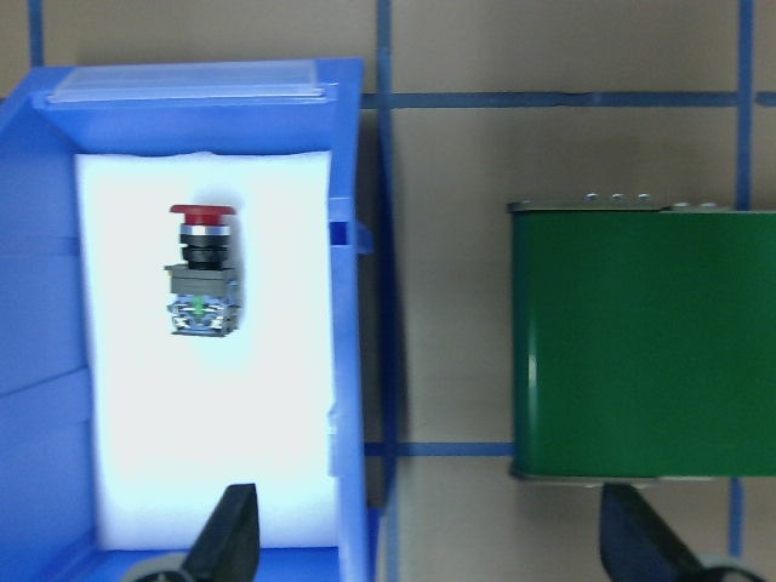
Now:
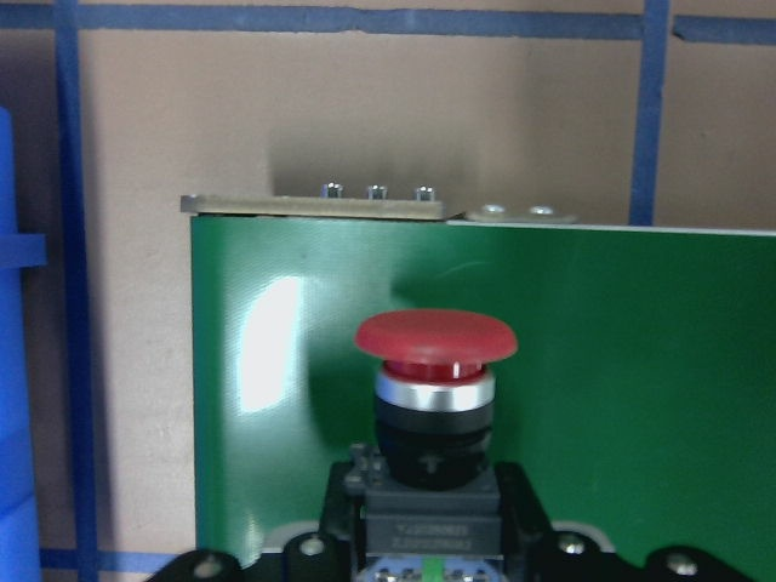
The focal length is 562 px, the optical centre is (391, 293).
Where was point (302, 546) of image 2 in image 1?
on the gripper
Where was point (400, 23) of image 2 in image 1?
[590, 100]
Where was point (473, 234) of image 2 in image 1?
[675, 217]
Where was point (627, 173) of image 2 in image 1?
[731, 185]
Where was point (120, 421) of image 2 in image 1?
[413, 354]
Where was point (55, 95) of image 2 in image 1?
[378, 149]
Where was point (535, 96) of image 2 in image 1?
[674, 140]
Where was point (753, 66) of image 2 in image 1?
out of view
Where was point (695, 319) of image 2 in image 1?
out of view
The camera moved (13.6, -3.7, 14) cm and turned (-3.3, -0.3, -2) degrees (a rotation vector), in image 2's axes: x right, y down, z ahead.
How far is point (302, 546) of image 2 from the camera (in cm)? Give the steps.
In image 1: it moves with the camera, so can't triangulate
Estimated depth: about 11.1 cm
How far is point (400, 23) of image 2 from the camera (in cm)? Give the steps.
In image 1: (590, 100)
Lens distortion: small
With the camera's turn undone = (590, 100) rotated by (3.3, 0.3, 2) degrees = (605, 70)
Parallax in x = 605 - 400 = 205 px
Pixels from centre = 605 - 391 = 214 px
Depth = (focal length * move right - pixels from centre * move ahead) / parallax = (562 * 13.6 - 214 * 14) / 205 = (7643.2 - 2996) / 205 = 4647.2 / 205 = 22.7 cm
